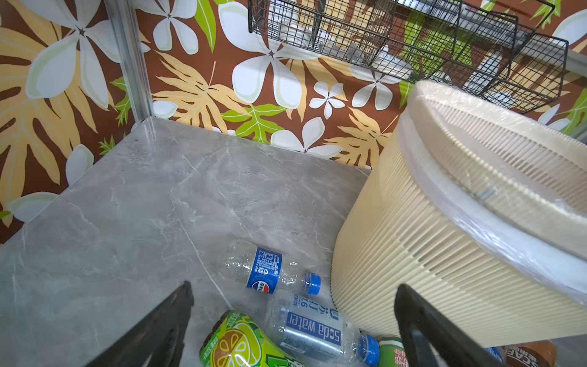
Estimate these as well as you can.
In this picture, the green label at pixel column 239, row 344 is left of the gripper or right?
left
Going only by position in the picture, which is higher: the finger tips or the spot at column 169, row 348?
the finger tips
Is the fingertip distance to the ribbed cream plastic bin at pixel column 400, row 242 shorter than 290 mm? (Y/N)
Y
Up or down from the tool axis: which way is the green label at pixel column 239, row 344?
down
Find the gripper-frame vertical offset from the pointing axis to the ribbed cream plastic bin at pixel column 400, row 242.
down by 59 mm
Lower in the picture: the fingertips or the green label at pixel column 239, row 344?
the green label at pixel column 239, row 344
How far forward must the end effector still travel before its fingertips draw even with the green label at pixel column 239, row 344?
66 mm
